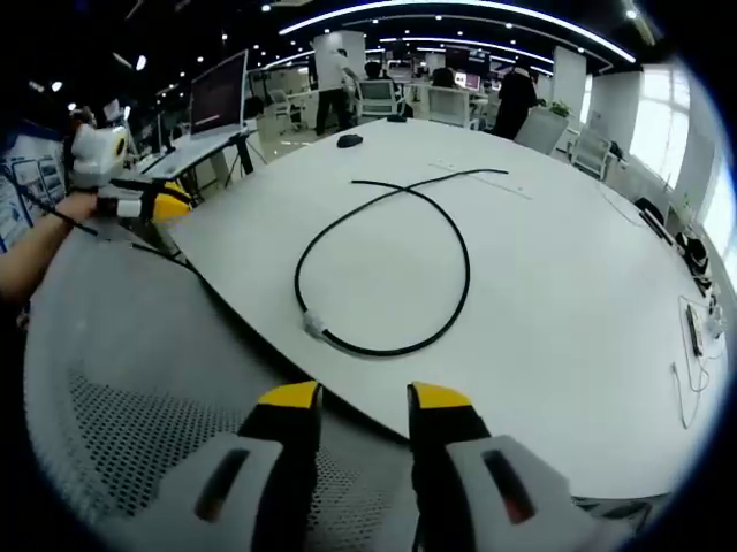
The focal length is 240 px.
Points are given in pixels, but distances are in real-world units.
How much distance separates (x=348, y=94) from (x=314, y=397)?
3.85m

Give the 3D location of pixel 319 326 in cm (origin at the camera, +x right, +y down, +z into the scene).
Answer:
(-5.5, 5.2, 26.4)

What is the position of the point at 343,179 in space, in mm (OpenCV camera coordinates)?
(-58, -228, 524)

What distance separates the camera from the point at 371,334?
0.26 m

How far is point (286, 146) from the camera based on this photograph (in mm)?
3350

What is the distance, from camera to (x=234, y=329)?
0.28 metres

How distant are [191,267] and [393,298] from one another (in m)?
0.37

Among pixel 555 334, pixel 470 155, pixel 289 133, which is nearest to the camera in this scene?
pixel 555 334

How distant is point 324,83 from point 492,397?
3981 mm

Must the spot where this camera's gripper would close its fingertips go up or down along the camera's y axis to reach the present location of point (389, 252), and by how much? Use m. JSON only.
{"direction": "up", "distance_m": 0.101}

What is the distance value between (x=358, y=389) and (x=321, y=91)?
3953 mm

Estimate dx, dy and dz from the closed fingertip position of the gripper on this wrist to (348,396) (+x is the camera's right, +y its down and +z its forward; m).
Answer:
(-0.024, 0.052, 0.092)

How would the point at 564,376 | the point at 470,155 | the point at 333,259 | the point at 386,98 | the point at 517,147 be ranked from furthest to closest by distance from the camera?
the point at 386,98, the point at 517,147, the point at 470,155, the point at 333,259, the point at 564,376

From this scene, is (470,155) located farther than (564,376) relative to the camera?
Yes

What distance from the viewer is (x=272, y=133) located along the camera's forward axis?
156.71 inches

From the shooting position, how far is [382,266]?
13.09 inches

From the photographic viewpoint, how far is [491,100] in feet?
6.38

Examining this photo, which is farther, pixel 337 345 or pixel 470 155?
pixel 470 155

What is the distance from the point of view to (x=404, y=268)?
0.33m

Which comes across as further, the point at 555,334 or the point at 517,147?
the point at 517,147

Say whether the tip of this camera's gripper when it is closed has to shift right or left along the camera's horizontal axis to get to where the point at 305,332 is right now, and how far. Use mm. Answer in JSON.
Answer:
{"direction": "left", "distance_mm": 77}

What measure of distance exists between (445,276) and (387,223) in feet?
0.46

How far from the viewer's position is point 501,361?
0.23 metres

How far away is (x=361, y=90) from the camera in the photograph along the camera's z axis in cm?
224.9

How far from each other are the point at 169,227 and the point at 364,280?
0.56 m

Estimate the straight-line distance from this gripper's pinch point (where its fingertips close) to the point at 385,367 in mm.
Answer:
116

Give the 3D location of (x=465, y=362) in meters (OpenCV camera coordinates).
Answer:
(0.102, 0.089, 0.233)
